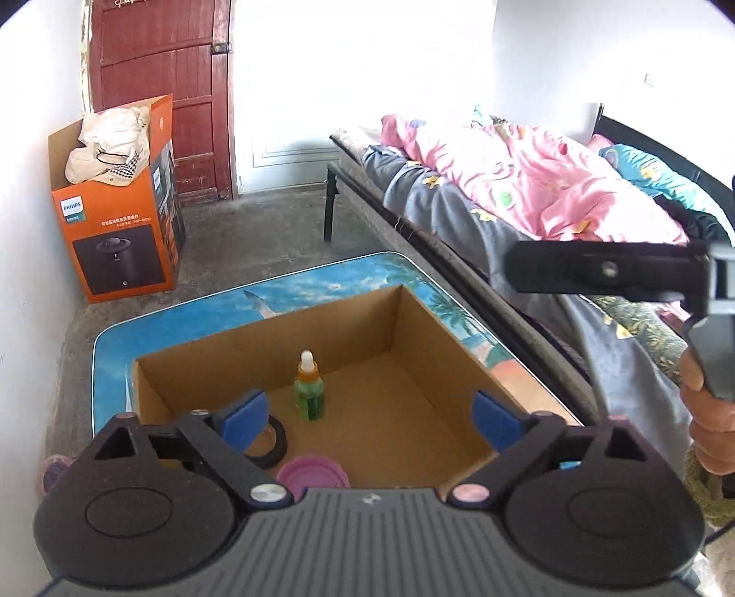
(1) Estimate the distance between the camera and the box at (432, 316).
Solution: 14.2 inches
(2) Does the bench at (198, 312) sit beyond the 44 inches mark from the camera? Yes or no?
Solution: No
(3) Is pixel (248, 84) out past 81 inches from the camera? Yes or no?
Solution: No
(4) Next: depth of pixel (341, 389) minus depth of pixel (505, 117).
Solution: -79.7 inches
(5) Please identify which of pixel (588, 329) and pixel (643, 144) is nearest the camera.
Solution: Pixel (588, 329)
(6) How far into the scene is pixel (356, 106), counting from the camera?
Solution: 71.8 inches
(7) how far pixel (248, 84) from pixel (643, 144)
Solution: 96.8 inches
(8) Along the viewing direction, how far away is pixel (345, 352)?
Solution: 16.7 inches
